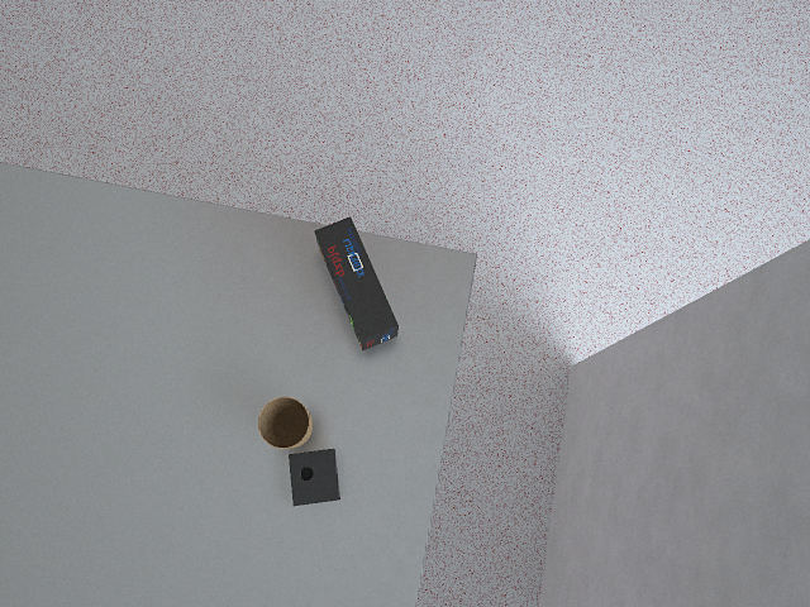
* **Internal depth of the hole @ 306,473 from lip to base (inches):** 0.5 in
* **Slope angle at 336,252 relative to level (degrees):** 0 degrees
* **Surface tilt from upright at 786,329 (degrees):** 0 degrees
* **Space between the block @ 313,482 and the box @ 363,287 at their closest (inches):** 5.5 in
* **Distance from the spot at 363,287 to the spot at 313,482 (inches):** 10.4 in
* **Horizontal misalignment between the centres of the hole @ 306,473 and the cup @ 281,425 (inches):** 2.6 in
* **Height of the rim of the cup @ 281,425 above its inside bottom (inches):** 3.5 in
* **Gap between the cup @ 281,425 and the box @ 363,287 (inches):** 4.3 in
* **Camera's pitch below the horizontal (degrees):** 77 degrees
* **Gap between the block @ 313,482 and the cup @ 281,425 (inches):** 0.3 in
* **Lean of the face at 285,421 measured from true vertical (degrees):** 90 degrees
